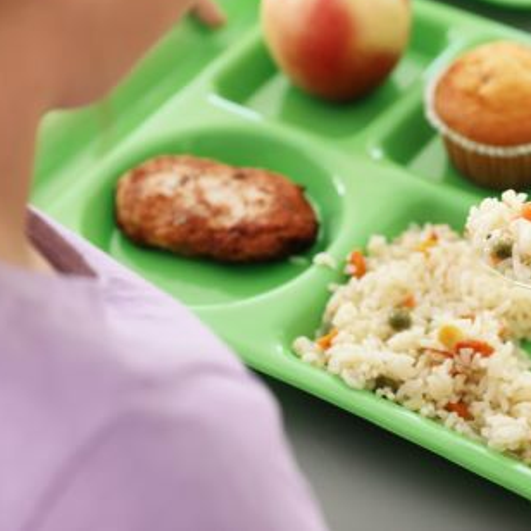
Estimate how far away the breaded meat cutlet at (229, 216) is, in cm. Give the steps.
Endpoints: (113, 193), (318, 230)
Physical size ≈ 8.8 cm
Size in the image = sqrt((318 - 113)^2 + (230 - 193)^2) = 208 px
Focal length ≈ 2400 px
Distance from the camera = focal length * physical size / size in the image = 2400 * 8.8 / 208 = 101.5 cm
